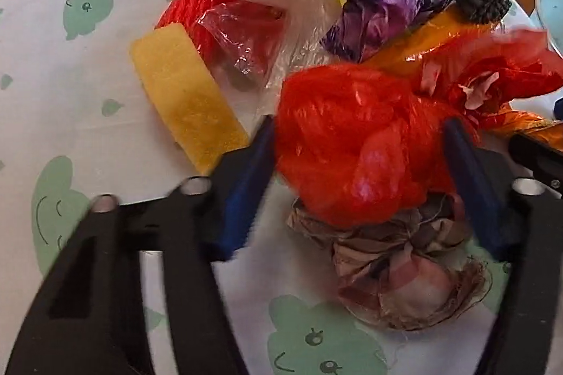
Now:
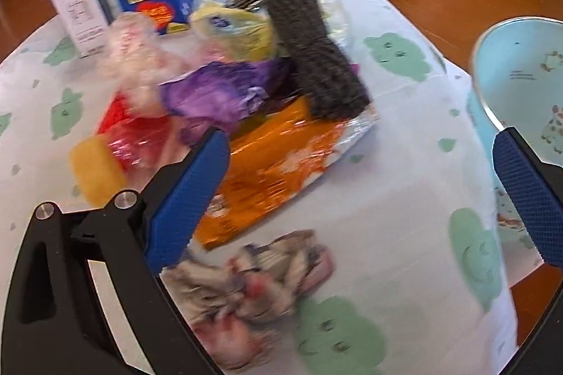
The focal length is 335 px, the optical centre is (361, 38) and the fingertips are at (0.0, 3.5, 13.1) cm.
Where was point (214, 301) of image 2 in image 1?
[394, 240]
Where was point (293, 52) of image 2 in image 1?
out of view
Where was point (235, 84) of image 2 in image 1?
out of view
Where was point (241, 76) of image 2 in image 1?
out of view
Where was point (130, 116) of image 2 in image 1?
out of view
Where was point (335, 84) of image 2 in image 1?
out of view
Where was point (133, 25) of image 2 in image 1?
out of view
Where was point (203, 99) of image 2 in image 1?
out of view
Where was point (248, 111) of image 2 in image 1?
[415, 13]
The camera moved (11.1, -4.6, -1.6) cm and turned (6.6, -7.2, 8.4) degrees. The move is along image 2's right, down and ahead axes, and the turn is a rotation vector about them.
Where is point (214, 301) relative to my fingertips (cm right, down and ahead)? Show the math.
In image 1: (394, 240)
Lens distortion: too large to triangulate
Depth ≈ 11.1 cm
Right of the camera ≈ -7.0 cm
Down from the camera ≈ 12.5 cm
From the fingertips = (right, down, depth) - fingertips = (-7.0, 12.5, 11.1) - (0.0, 3.5, 13.1) = (-7.0, 9.0, -2.0) cm
Between the fingers? no
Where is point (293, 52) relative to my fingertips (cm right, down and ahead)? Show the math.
In image 1: out of view, so can't triangulate
Depth ≈ 21.3 cm
Right of the camera = (x - centre x) × depth / focal length = (293 - 361) × 21.3 / 335 = -4.3 cm
Down from the camera = (y - centre y) × depth / focal length = (52 - 38) × 21.3 / 335 = 0.9 cm
From the fingertips = (right, down, depth) - fingertips = (-4.3, 0.9, 21.3) - (0.0, 3.5, 13.1) = (-4.3, -2.6, 8.2) cm
Between the fingers? no
